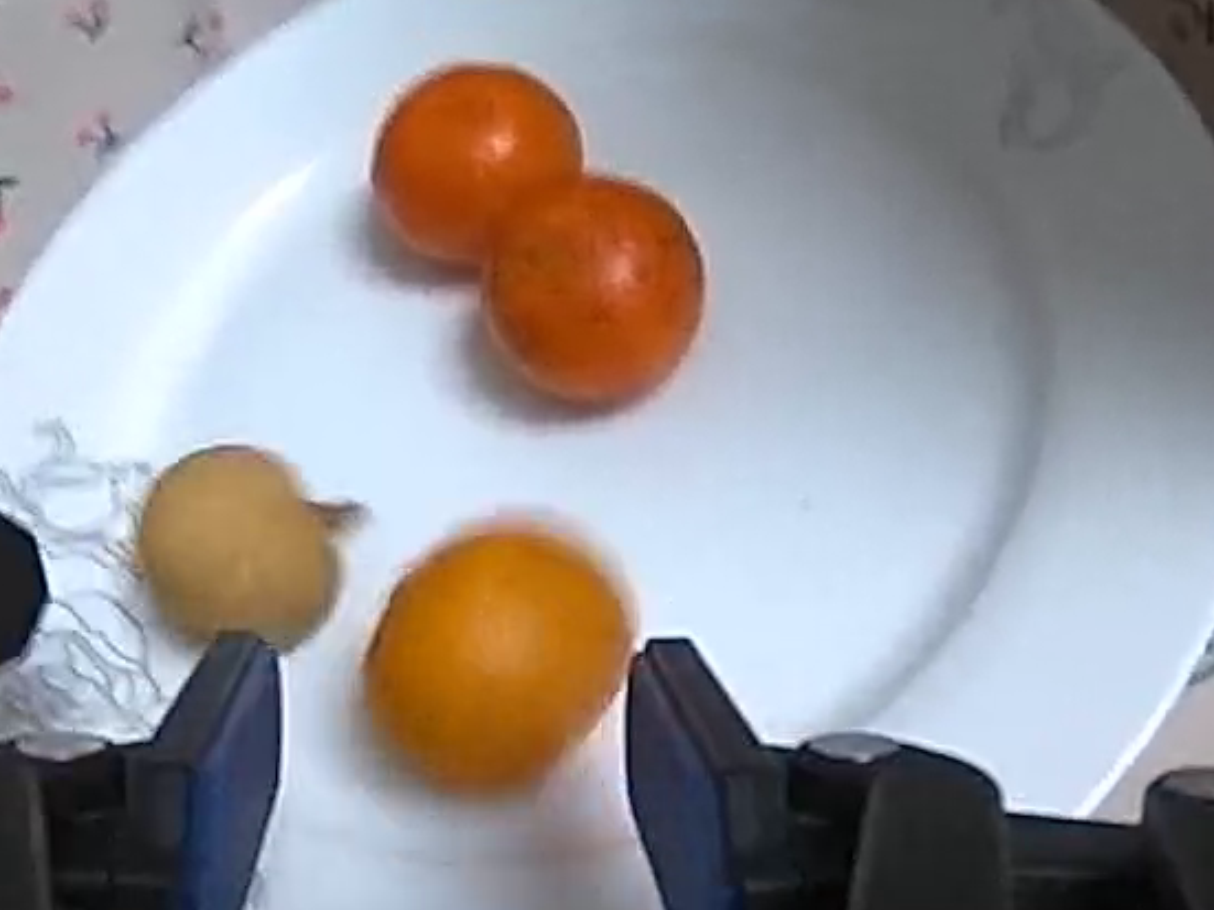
1. If this photo were rotated 90 degrees counterclockwise, would the large orange at x=589, y=272 be above or below the yellowish fruit at x=234, y=551?
1: below
2: above
2
2. To put the yellowish fruit at x=234, y=551 at the image centre by sliding the object itself, should it move left or right?
1: right
2: left
1
3. If a waterline drawn on the image rose steadily from its bottom edge, which of the yellowish fruit at x=234, y=551 or the large orange at x=589, y=272 would it reach last?
1: the large orange
2: the yellowish fruit
1
4. Which image direction, right or left, takes a centred tool toward the white plate at x=944, y=481?
1: right
2: left
1
5. Measuring in pixels up from the bottom edge of the photo, is the yellowish fruit at x=234, y=551 at a lesser height than the large orange at x=589, y=272?
1: no
2: yes
2
